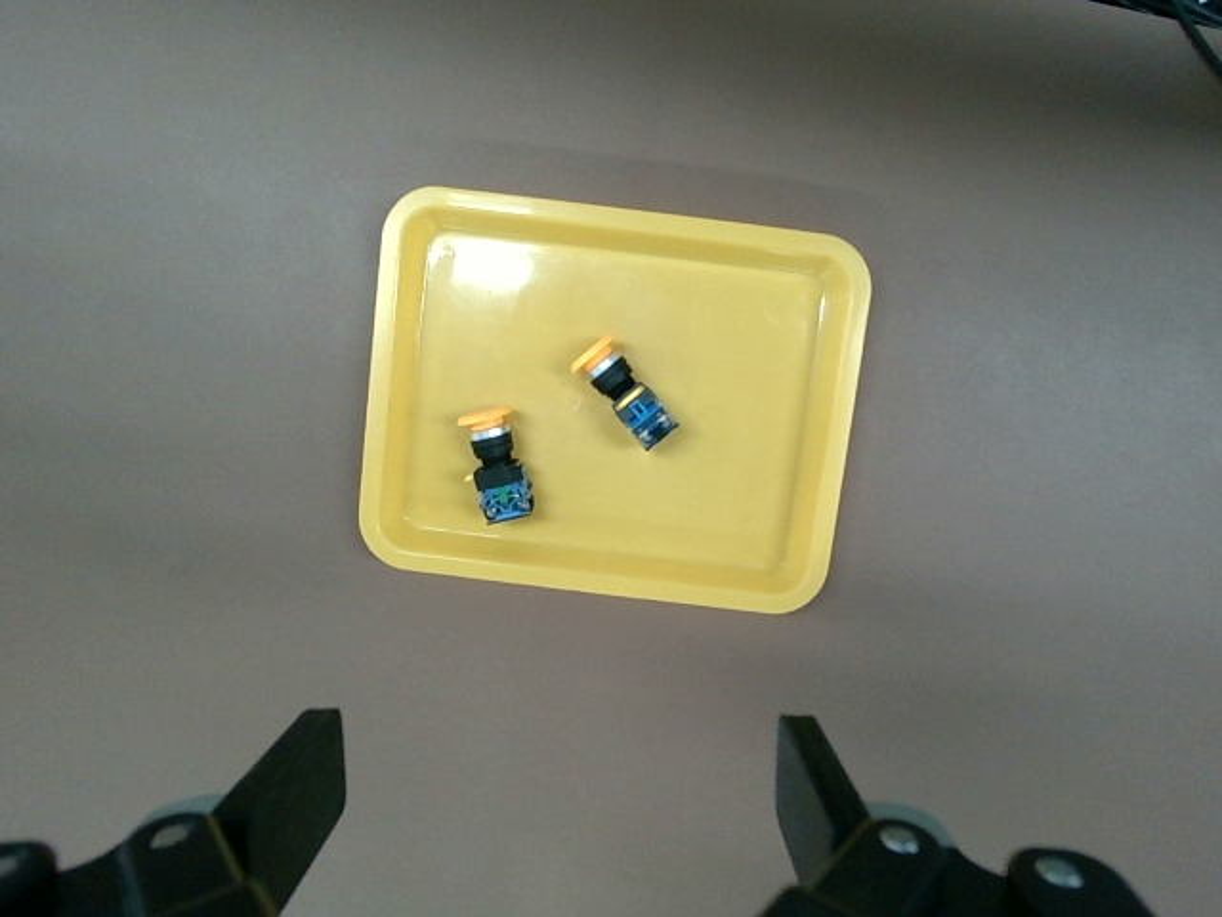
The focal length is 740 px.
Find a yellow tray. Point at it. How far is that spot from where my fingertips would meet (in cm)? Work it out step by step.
Where the fingertips would meet: at (567, 730), depth: about 16.4 cm
Yellow tray: at (764, 306), depth: about 52.9 cm
Ahead = object depth - fingertip depth = 52.9 - 16.4 = 36.5 cm
Right of the fingertips: about 11.7 cm
Down from the fingertips: about -17.0 cm
Straight-line distance = sqrt(ahead^2 + right^2 + down^2) = sqrt(36.5^2 + 11.7^2 + (-17.0)^2) = 41.9 cm
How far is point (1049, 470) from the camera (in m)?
0.540
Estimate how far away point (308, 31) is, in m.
0.511
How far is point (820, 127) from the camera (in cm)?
51.5
